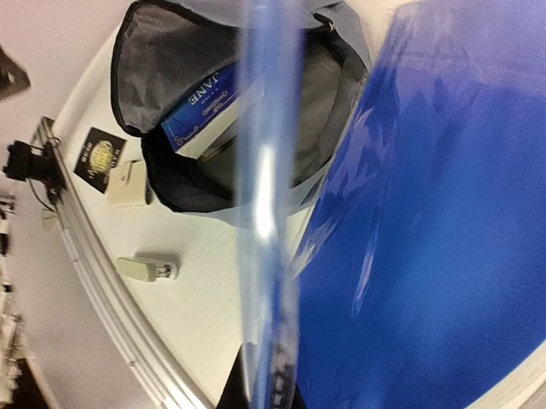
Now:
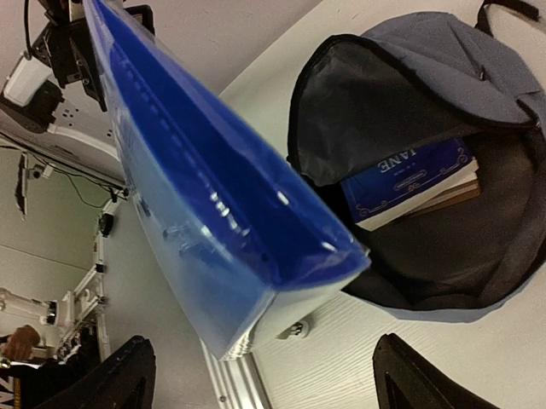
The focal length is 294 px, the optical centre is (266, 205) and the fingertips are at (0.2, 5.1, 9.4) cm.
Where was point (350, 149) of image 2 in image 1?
[158, 91]
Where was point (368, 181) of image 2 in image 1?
[182, 116]
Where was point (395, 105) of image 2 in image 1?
[190, 44]
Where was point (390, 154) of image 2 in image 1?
[190, 86]
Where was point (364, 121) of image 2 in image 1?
[167, 65]
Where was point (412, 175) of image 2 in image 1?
[216, 98]
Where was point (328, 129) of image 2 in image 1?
[140, 80]
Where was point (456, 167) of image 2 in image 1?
[252, 79]
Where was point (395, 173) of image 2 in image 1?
[202, 101]
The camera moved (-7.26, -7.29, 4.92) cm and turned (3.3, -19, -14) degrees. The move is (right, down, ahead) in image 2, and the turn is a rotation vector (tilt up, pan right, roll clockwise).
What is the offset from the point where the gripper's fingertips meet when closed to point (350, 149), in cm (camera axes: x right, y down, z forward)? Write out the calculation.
Match in image 1: (158, 91)
Lens distortion: too large to triangulate
Depth: about 30.0 cm
Right of the camera: about 8.8 cm
Down from the camera: about -5.9 cm
Offset = (right, down, depth) - fingertips = (8.8, -5.9, 30.0) - (0.2, 5.1, 9.4) = (8.6, -11.0, 20.6) cm
Is that point where the fingertips would close? no
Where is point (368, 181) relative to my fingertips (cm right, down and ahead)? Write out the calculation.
Match in image 1: (182, 116)
Lens distortion: too large to triangulate
Depth: about 31.4 cm
Right of the camera: about 11.3 cm
Down from the camera: about -2.6 cm
Offset = (right, down, depth) - fingertips = (11.3, -2.6, 31.4) - (0.2, 5.1, 9.4) = (11.1, -7.7, 22.0) cm
Is that point where the fingertips would close? no
